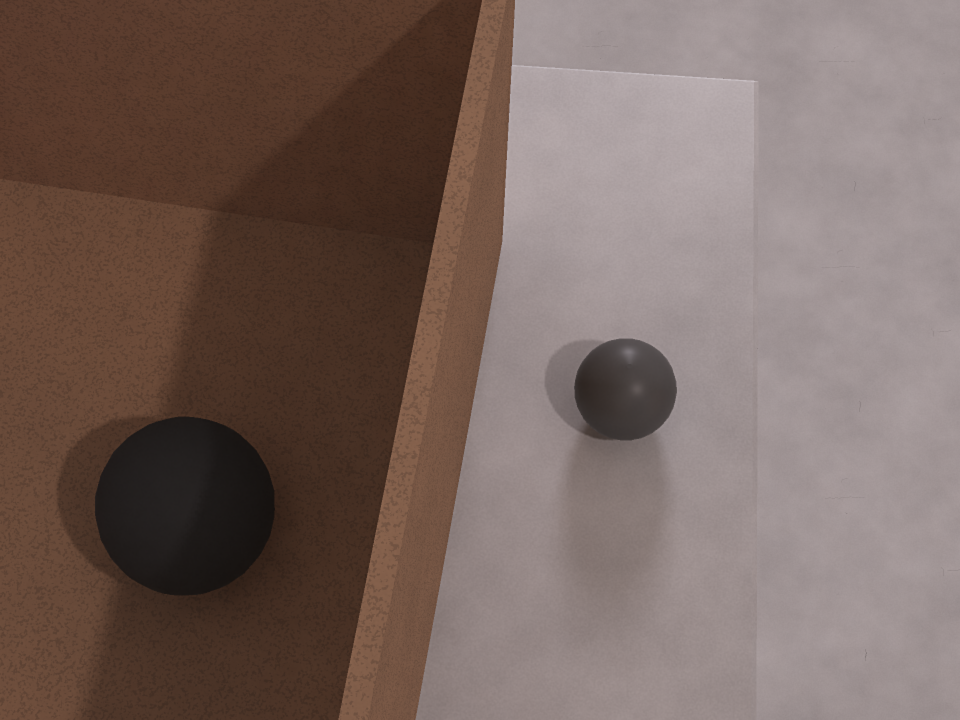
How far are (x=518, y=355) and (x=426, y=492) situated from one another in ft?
0.55

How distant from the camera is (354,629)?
63.5 cm

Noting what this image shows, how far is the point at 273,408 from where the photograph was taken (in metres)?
0.67

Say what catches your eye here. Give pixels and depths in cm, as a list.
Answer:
- ball (625,389): 64.2 cm

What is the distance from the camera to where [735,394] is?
2.226ft

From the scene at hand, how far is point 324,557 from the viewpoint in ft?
2.12

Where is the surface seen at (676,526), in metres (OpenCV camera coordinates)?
(0.066, 0.056, 0.656)

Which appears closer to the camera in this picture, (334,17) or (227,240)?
(334,17)

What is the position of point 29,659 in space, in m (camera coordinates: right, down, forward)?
(-0.145, 0.096, 0.628)

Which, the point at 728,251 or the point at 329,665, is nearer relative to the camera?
the point at 329,665

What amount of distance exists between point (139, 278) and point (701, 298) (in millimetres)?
199

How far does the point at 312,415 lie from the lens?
0.67 metres

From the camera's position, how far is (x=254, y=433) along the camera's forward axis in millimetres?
665

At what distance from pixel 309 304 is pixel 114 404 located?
3.00 inches

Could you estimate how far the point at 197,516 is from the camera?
1.954ft

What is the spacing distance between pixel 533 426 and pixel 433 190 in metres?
0.09

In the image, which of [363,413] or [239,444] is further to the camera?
[363,413]

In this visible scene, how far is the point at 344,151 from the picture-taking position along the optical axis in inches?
25.80
